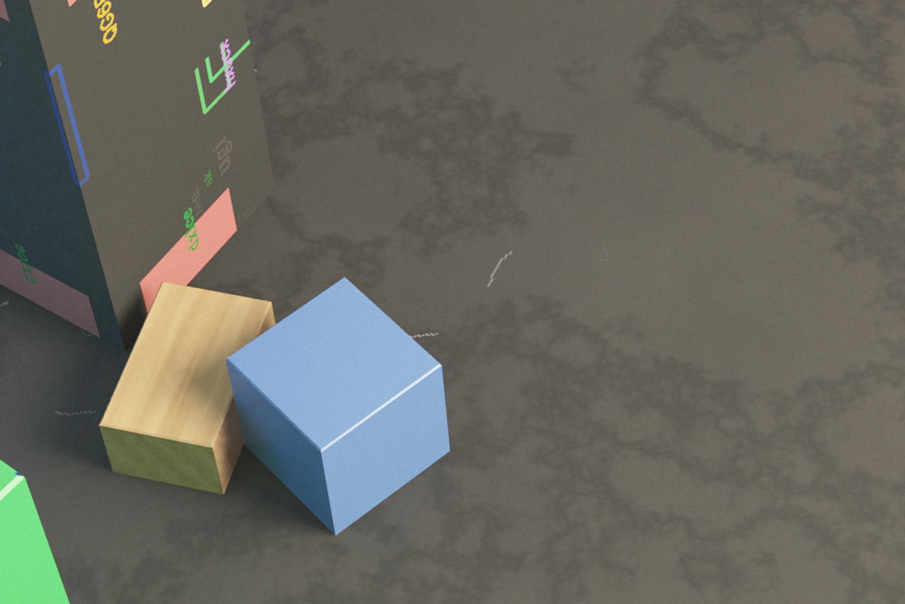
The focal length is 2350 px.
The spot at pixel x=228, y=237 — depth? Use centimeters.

About 71.6 cm from the camera.

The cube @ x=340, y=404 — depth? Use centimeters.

About 62.6 cm from the camera.

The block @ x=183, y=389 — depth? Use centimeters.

About 65.4 cm from the camera.

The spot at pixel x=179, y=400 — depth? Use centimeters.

About 65.1 cm from the camera.

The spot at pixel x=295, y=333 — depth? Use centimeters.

About 64.1 cm from the camera.

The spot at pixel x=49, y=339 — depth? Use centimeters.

About 69.8 cm from the camera.

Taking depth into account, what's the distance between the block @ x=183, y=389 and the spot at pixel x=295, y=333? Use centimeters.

Estimated: 3.8 cm.

